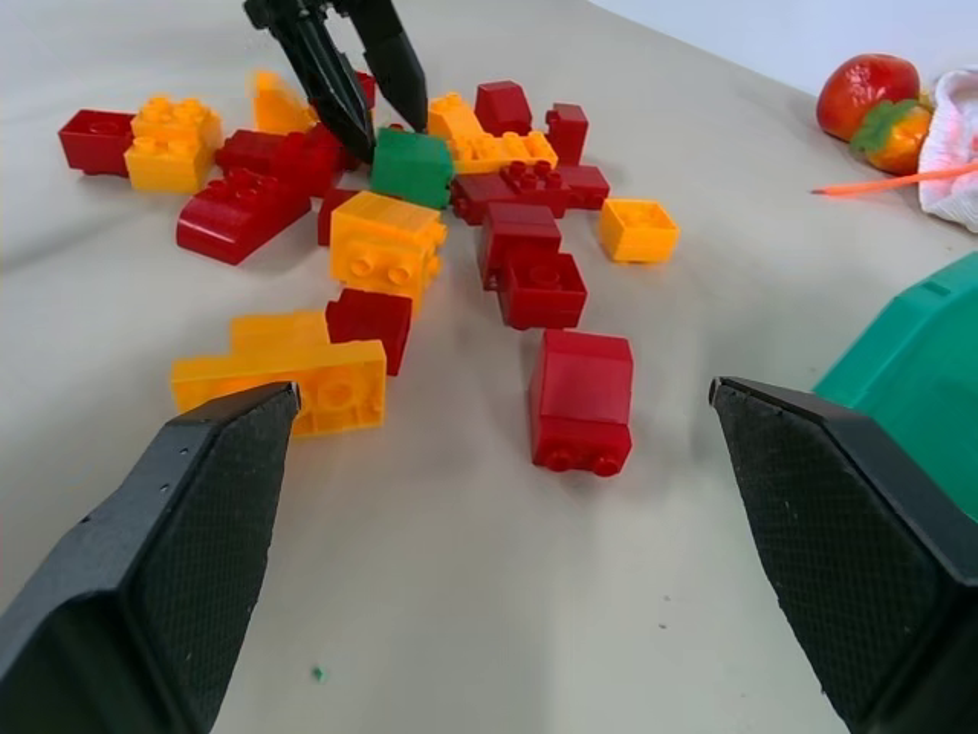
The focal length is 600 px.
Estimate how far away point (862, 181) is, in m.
0.447
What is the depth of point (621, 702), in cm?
15.2
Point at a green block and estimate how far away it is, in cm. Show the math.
Position in the image: (413, 161)
Opposite edges: (374, 161), (452, 175)
Apparent size = √((452 - 374)² + (175 - 161)²) = 79 px
Real size ≈ 3.8 cm
Distance = focal length × real size / apparent size = 600 × 3.8 / 79 = 28.9 cm
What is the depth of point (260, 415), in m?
0.084
